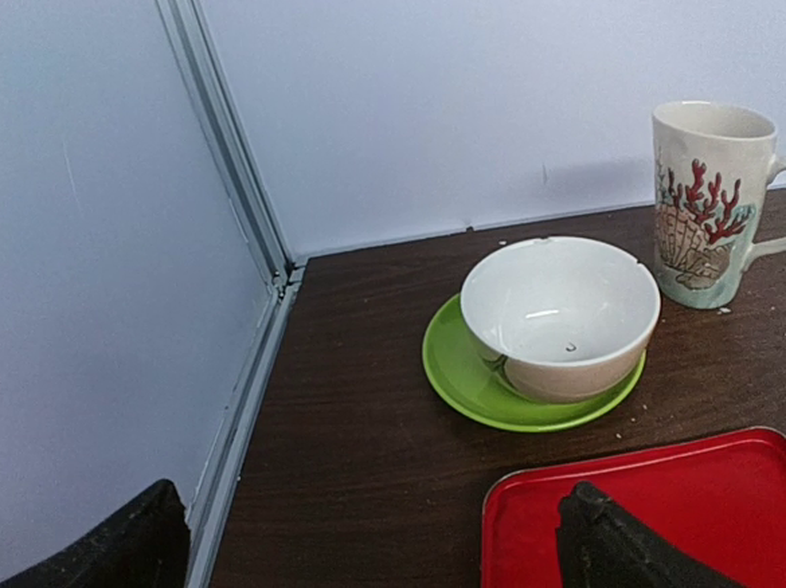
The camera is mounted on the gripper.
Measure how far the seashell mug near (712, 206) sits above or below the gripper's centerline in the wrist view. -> The up/down offset of the seashell mug near (712, 206) from the tool axis, in the gripper's frame, is 0.035 m up.
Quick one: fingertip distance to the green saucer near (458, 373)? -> The green saucer near (458, 373) sits 0.204 m from the gripper's fingertips.
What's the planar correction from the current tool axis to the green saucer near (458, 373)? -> The sideways and vertical offset from the gripper's axis to the green saucer near (458, 373) is 0.057 m right and 0.089 m down.
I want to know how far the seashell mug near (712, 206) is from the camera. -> Relative to the camera, the seashell mug near (712, 206) sits at a depth of 0.230 m.
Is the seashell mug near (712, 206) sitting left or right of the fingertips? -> Relative to the gripper, the seashell mug near (712, 206) is on the right.
